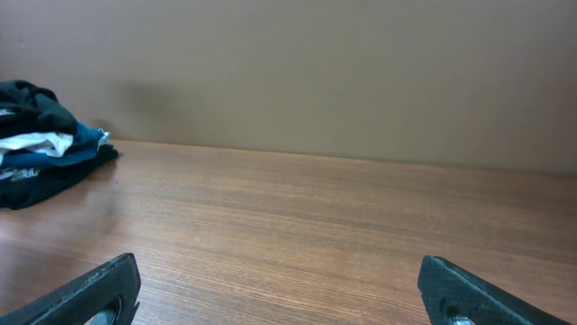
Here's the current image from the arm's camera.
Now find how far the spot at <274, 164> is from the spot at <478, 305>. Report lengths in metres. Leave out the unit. 0.544
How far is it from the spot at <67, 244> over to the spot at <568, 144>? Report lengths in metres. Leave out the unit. 0.823
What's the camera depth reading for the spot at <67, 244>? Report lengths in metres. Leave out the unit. 0.400
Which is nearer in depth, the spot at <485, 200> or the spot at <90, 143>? spot at <485, 200>
